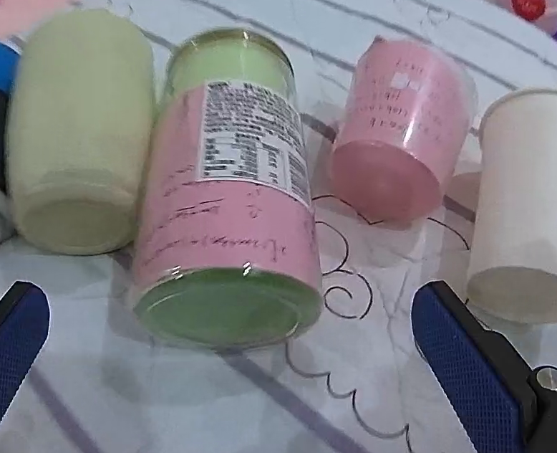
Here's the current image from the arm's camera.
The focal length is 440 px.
Q: How far back from the lens is the pale green cup at (76, 127)? No need to be exact.
A: 16cm
Q: What's the range from the camera to the point at (432, 421)? No need to be exact.
A: 16cm
Q: i need the depth for the white paper cup at (533, 201)
No need to be exact.
A: 15cm
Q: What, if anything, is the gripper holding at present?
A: Nothing
Q: Is the pink cup at (398, 135) farther from the camera than the tall pink-labelled can at (233, 194)?
A: yes
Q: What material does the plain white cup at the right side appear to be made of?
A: Paper
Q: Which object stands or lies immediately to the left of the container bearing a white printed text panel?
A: A pale green cup
